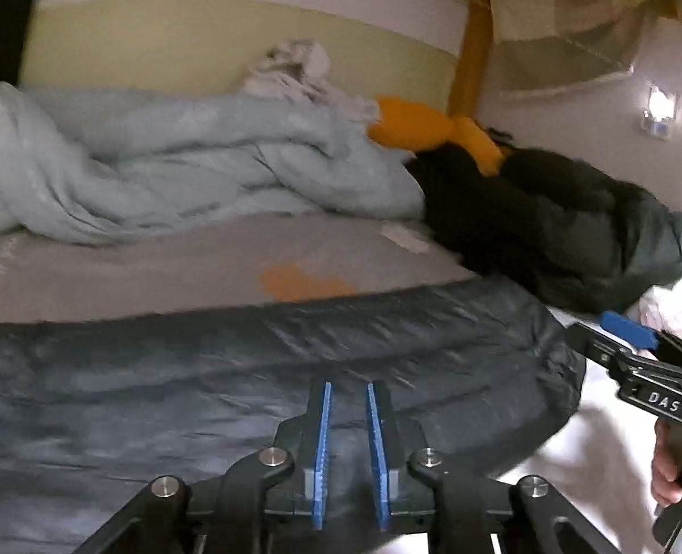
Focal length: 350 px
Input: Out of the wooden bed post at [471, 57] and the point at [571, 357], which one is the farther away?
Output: The wooden bed post at [471, 57]
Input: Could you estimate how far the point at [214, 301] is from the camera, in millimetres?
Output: About 406 mm
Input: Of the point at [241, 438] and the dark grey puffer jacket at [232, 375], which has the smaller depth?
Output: The point at [241, 438]
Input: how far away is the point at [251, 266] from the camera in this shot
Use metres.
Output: About 0.49 m
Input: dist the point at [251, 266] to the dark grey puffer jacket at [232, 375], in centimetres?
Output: About 31 cm
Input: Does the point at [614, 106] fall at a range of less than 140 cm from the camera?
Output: Yes
